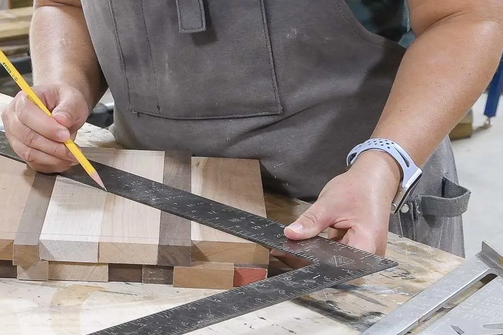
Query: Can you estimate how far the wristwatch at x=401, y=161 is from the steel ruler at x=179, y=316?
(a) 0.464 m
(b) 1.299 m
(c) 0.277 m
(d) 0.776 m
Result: c
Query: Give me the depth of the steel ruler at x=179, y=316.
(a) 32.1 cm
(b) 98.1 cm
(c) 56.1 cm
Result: b
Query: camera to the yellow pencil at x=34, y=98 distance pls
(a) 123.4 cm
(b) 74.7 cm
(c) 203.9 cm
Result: a
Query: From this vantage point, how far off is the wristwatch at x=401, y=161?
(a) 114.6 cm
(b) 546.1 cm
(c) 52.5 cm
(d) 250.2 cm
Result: a
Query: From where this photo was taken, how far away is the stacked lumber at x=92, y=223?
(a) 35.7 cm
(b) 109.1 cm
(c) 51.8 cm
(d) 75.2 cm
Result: b
